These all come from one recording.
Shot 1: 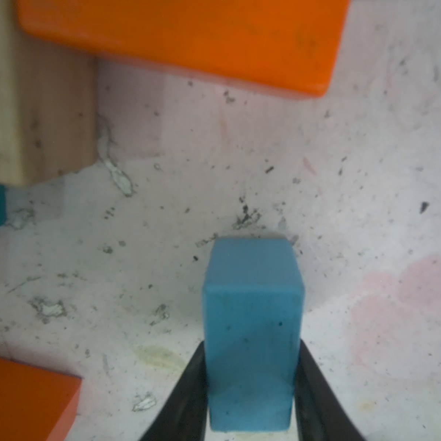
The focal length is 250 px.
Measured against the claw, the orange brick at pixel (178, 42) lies left.
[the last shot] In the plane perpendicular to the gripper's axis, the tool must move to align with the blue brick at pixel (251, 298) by 0 centimeters left and 4 centimeters up.
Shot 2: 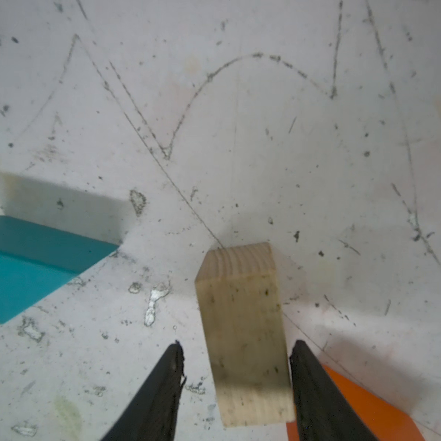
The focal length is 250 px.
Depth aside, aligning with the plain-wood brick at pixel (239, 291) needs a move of 0 centimeters right and 3 centimeters up.
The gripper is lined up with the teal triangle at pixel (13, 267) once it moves 8 centimeters left and 3 centimeters up.
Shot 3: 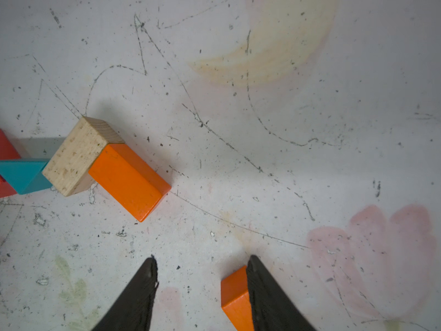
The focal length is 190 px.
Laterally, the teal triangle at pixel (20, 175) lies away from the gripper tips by 15 centimeters left.
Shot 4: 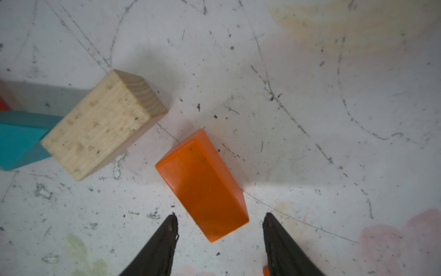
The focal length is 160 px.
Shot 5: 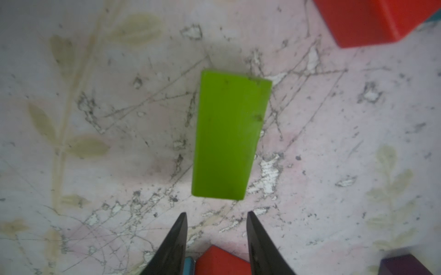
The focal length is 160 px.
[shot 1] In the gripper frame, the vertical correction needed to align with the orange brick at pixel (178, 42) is 9 centimeters up.
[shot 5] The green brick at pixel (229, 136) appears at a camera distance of 7 centimeters.
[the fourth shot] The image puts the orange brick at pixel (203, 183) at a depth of 9 centimeters.
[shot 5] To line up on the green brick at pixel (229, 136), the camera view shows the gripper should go up.
